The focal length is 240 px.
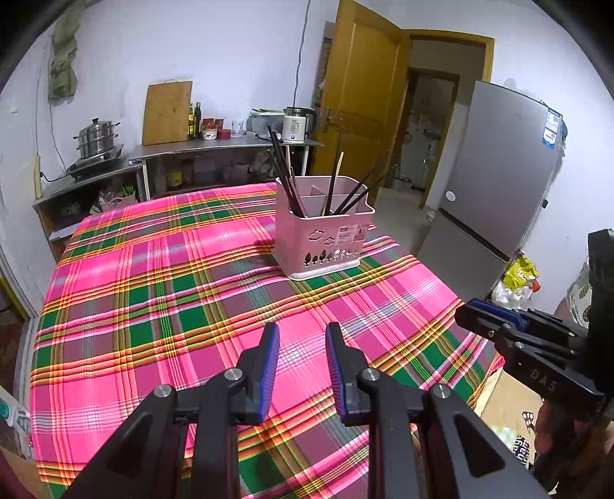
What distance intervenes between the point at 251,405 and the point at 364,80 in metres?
1.97

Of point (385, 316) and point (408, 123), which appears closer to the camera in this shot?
point (385, 316)

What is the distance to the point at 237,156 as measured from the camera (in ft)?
4.96

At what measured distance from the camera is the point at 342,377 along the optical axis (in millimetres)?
76

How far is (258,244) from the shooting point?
17.43 inches

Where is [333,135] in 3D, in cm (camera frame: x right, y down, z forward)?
(20.8, -96.2, 150.7)

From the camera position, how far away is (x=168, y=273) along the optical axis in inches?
13.61

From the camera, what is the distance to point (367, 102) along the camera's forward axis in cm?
144.9

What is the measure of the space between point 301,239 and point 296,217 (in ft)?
0.12

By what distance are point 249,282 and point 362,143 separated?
1780 millimetres

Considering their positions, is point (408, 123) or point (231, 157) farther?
point (408, 123)

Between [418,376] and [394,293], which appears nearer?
[418,376]

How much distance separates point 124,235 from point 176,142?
1.16 metres

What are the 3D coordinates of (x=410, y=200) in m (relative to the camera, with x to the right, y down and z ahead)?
(1.525, -0.968, 3.060)

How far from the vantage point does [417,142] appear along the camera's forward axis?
315.4 cm

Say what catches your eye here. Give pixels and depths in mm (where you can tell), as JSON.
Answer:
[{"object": "steel counter", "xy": [213, 144], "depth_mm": 1149}, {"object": "grey fridge", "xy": [495, 184], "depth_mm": 769}, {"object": "steamer pot", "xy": [97, 138]}]

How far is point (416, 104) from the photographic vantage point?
2.66 m

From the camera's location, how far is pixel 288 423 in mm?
207
